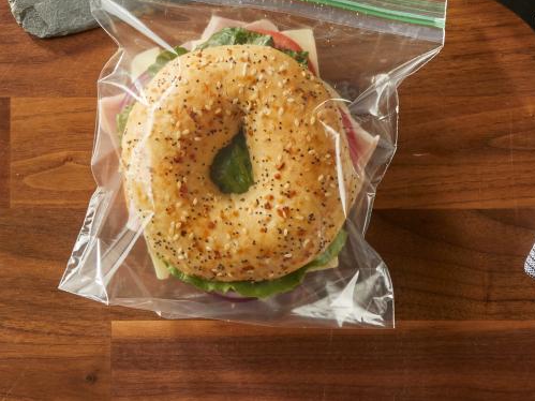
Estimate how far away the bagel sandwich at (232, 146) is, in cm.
72.0
